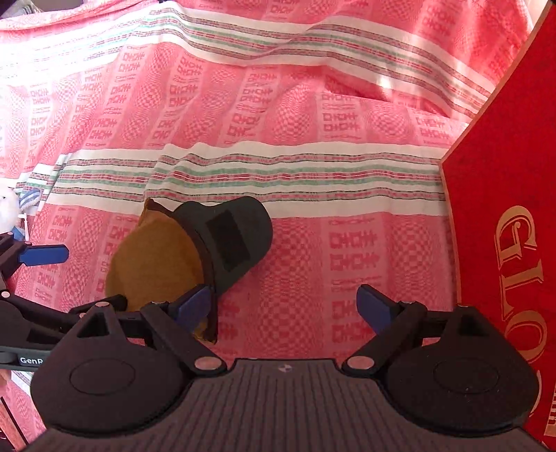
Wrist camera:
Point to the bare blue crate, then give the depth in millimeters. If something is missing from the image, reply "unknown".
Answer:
unknown
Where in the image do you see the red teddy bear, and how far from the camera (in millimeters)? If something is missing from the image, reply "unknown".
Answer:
unknown
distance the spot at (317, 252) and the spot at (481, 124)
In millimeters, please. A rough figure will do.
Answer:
164 millimetres
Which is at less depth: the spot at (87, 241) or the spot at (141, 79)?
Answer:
the spot at (87, 241)
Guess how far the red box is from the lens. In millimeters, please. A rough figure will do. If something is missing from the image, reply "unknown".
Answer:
121 millimetres
